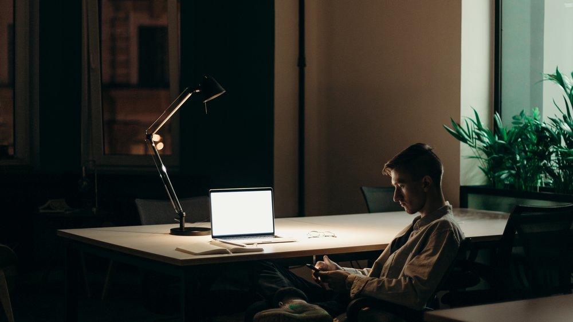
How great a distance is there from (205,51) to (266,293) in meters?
3.29

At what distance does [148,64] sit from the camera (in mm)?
6086

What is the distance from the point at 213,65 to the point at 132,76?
942 mm

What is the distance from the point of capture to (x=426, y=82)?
5156 millimetres

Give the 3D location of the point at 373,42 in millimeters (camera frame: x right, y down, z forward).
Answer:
(706, -967, 5559)

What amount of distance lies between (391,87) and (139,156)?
2.29 metres

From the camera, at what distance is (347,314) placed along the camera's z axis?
244 centimetres

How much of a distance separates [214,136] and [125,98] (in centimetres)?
108

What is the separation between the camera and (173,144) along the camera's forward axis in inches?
235

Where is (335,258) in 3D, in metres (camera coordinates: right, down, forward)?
(0.23, 0.46, 3.20)

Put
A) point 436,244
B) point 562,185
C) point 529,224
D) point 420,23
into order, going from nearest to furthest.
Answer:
point 436,244 < point 529,224 < point 562,185 < point 420,23

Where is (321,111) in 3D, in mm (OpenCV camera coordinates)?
(306, -437, 6023)

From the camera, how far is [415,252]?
2.50 metres

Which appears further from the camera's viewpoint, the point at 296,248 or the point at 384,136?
the point at 384,136

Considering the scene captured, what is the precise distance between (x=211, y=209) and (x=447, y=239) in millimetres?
1243

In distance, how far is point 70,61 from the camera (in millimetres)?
6012

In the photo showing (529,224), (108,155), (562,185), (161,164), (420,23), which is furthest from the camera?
(108,155)

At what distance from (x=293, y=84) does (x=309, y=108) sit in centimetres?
27

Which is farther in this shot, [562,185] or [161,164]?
[562,185]

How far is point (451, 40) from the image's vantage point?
4.98 metres

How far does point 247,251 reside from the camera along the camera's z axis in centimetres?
292

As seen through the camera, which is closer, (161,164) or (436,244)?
(436,244)

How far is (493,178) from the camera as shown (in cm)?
482
